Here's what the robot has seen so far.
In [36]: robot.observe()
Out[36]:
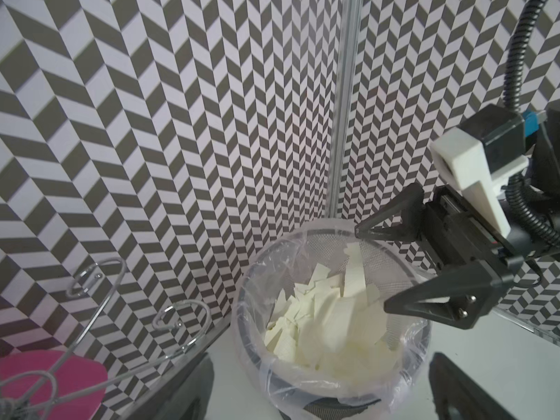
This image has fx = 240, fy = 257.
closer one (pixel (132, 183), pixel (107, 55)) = pixel (107, 55)
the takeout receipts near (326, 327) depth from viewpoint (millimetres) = 343
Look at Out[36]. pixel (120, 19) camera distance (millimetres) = 274
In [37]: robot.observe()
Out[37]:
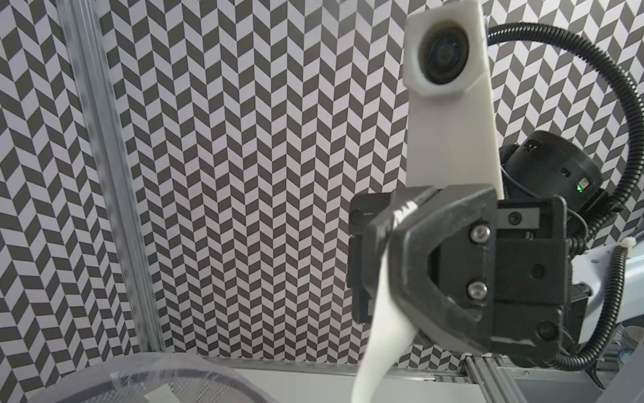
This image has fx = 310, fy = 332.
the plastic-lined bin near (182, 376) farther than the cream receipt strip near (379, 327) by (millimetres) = 201
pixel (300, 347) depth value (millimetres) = 686
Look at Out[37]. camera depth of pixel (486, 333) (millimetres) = 116
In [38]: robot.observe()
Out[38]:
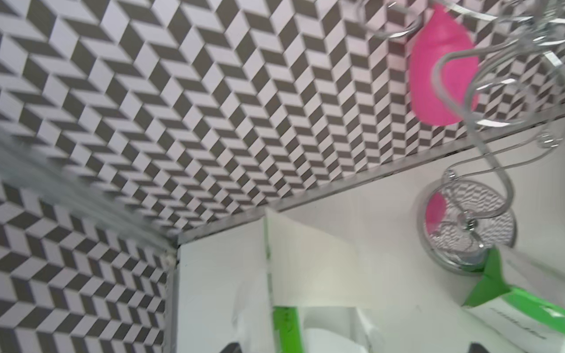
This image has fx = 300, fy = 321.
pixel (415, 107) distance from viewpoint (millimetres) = 374
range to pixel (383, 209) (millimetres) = 495
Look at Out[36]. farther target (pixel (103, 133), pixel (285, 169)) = pixel (285, 169)
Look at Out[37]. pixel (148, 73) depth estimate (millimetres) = 526
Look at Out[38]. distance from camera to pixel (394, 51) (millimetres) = 379
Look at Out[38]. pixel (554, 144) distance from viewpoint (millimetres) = 438
